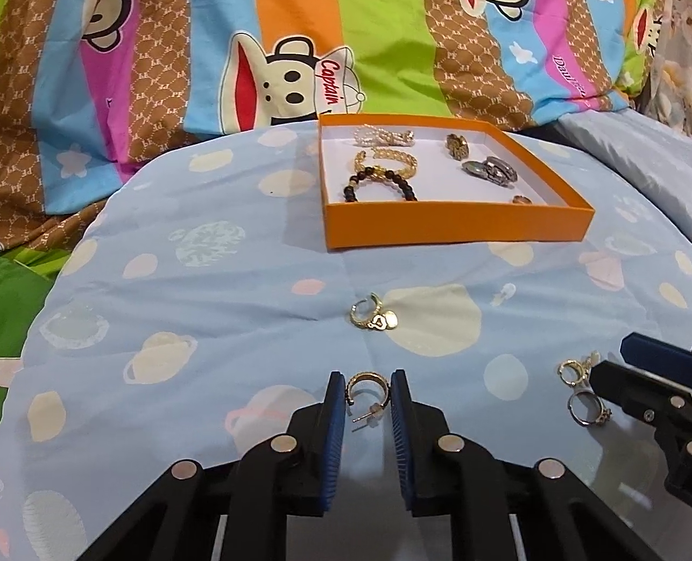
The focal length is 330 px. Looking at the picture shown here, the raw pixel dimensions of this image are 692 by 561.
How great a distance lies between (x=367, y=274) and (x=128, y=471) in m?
0.167

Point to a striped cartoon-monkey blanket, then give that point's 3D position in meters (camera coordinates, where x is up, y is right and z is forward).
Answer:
(313, 43), at (0.363, -0.055, 0.409)

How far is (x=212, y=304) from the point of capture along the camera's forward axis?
0.587 ft

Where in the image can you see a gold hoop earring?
[365,387]

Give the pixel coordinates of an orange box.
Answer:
(453, 225)

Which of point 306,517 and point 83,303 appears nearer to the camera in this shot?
point 306,517

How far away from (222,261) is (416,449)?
0.171m

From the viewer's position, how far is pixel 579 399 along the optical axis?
5.03 inches

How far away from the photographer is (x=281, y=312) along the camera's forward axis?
17.5cm

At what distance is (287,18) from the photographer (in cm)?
38.0

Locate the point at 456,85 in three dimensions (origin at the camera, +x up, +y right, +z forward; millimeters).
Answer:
(327, 177, 457)

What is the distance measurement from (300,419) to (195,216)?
212mm

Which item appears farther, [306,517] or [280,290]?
[280,290]

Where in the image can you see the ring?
[587, 411]

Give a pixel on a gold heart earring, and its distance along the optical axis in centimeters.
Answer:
[375,314], 16.9 centimeters

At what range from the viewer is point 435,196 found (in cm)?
26.1

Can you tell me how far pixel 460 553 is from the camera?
0.147 ft

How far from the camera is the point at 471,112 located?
0.468 meters

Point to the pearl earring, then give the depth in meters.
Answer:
(574, 371), 0.139 meters

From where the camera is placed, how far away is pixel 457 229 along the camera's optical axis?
205mm

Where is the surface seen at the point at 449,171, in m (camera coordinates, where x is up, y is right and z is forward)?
(0.107, 0.099, 0.298)

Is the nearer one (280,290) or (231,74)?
(280,290)

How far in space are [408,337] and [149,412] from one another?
135mm
